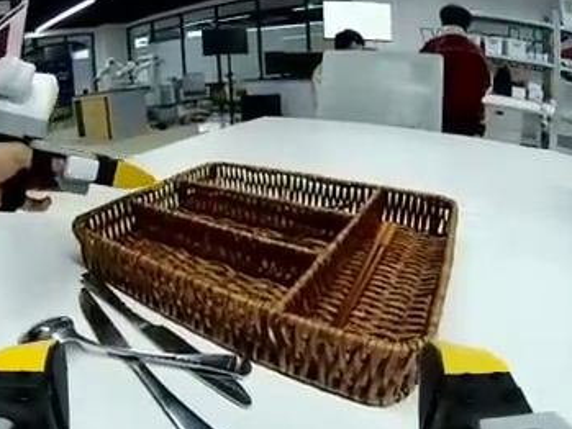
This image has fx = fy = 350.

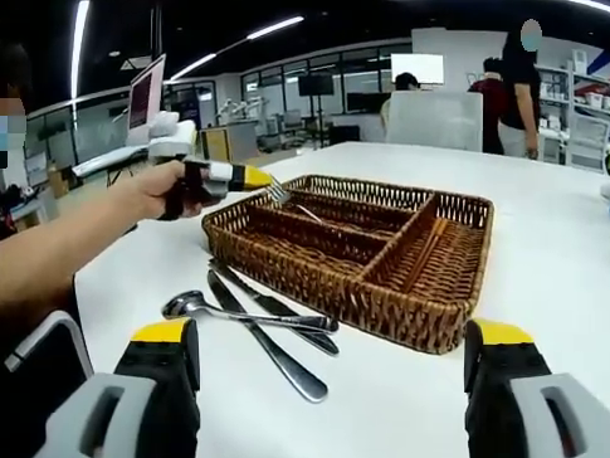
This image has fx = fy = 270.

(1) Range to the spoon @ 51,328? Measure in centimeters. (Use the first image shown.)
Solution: 22.7 cm
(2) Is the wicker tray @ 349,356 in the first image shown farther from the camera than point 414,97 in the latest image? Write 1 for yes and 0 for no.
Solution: 0
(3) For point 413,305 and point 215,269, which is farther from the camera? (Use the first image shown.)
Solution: Point 215,269
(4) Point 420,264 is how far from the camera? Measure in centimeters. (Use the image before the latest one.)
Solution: 33.5 cm
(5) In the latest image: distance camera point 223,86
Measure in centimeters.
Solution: 554.2 cm
